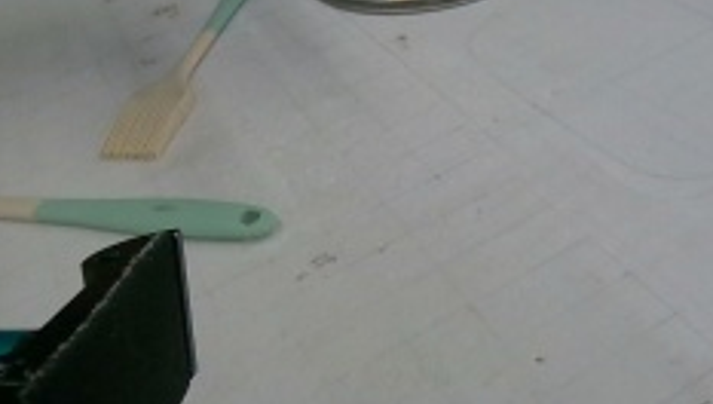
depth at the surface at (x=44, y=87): 364 mm
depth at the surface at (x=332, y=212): 252 mm
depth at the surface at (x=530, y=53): 304 mm
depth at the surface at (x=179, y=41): 375 mm
